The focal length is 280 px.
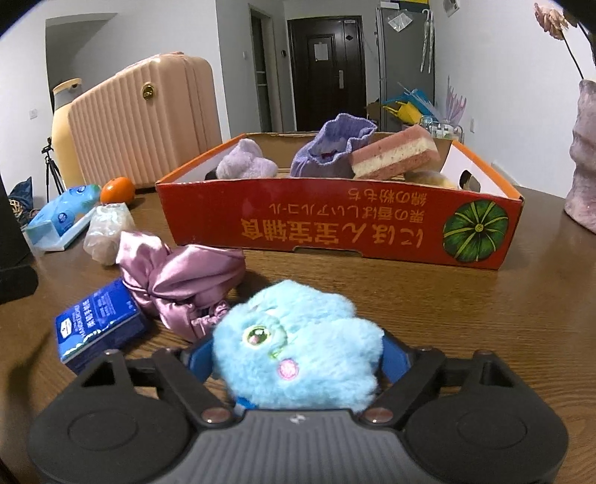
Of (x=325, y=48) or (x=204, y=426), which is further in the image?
(x=325, y=48)

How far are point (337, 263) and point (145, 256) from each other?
0.493 feet

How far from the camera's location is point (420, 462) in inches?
1.55

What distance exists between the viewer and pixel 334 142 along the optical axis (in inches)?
8.94

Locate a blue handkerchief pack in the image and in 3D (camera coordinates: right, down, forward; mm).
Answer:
(101, 324), at (-137, 38, 154)

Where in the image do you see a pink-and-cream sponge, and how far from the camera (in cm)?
(395,155), 20.5 cm

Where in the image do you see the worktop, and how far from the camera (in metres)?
(447, 317), 0.173 metres

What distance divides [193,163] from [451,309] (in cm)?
29.6

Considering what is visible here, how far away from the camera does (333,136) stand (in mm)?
225

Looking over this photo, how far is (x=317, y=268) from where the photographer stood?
8.84 inches

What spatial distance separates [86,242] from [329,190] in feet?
0.824

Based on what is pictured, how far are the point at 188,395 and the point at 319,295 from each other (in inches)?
3.52

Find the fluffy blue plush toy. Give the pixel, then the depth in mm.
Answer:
(298, 346), 112 mm

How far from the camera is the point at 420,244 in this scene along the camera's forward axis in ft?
0.689

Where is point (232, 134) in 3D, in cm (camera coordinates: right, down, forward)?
(-67.2, -136.9, 253.0)

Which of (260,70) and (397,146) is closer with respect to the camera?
(397,146)

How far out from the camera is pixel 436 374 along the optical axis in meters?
0.076

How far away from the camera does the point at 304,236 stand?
0.231 m

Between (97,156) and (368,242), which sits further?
(97,156)

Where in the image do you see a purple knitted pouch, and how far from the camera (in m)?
(332, 149), 0.229 m

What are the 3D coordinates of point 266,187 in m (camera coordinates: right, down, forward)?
(-0.025, -0.064, 0.209)

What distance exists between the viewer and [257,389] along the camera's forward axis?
0.335ft

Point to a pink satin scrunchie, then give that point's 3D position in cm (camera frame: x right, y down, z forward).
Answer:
(179, 276), at (-7.4, 0.4, 16.1)
